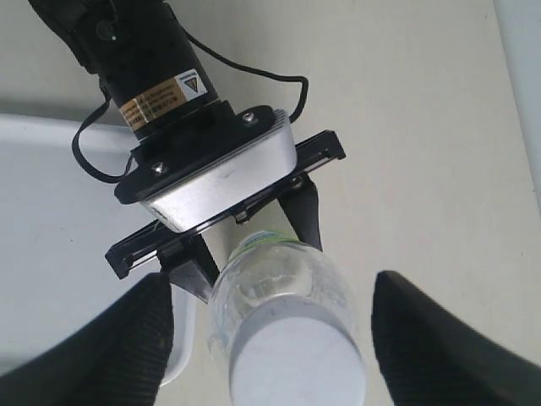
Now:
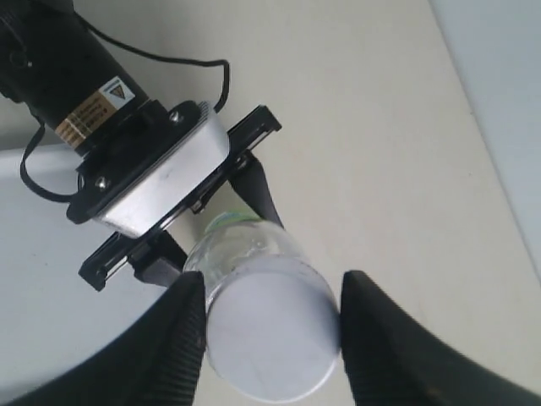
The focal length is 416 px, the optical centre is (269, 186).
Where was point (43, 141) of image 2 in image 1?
[101, 119]
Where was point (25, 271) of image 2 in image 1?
[51, 243]
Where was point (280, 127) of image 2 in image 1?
[344, 156]
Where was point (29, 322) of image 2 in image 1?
[40, 296]
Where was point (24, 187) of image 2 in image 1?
[73, 159]
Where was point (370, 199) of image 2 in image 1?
[414, 253]
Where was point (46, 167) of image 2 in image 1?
[96, 145]
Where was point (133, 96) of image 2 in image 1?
[205, 91]
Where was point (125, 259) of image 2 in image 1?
[154, 253]
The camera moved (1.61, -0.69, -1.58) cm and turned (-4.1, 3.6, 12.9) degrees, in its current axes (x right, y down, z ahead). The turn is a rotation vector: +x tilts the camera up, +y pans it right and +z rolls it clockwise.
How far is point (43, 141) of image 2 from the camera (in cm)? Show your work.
Match in image 1: (101, 119)
Lens distortion: small
With the camera's turn undone = (101, 119) rotated by (4.1, -3.6, -12.9) degrees = (53, 130)
Disparity in y = 130 - 141 = -11 px
Pixels from centre = 130 - 186 = -56 px
Depth = (focal length × move down - pixels from centre × move ahead) / disparity = (416 × (-0.69) - (-56) × (-1.58)) / (-11) = (-287.04 - 88.48) / (-11) = -375.52 / (-11) = 34.1 cm
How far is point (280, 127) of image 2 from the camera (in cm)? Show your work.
Match in image 1: (344, 156)
Lens distortion: small
With the camera's turn undone = (344, 156) rotated by (4.1, -3.6, -12.9) degrees = (306, 113)
Disparity in x = 306 - 280 = 26 px
Pixels from centre = 306 - 269 = 37 px
Depth = (focal length × move right - pixels from centre × move ahead) / disparity = (416 × 1.61 - 37 × (-1.58)) / 26 = (669.76 - (-58.46)) / 26 = 728.22 / 26 = 28.0 cm
